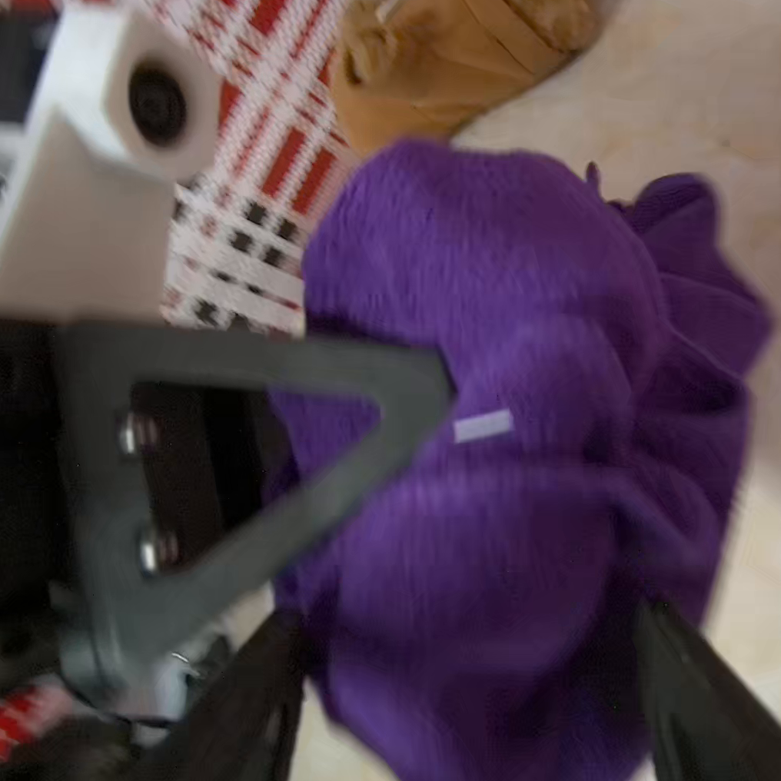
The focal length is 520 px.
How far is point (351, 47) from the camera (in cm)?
39.3
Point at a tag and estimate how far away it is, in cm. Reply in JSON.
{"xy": [481, 426], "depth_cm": 8.8}
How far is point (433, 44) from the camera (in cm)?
34.5
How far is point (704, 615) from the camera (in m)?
0.099
